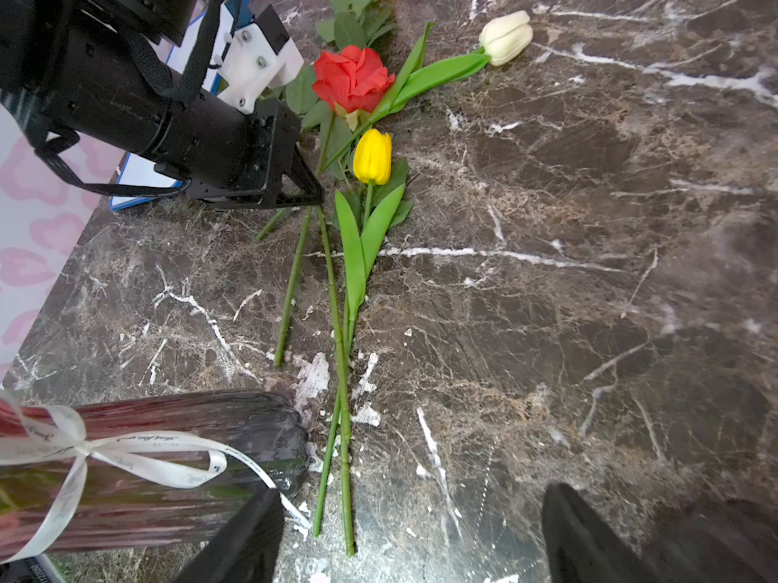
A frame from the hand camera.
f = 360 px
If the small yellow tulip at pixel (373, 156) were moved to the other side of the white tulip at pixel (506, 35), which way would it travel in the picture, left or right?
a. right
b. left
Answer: a. right
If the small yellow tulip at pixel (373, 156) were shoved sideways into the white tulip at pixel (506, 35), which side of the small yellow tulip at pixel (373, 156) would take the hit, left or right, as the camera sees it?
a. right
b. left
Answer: a. right
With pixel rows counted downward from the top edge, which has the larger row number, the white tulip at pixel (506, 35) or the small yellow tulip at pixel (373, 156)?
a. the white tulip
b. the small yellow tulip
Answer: b. the small yellow tulip
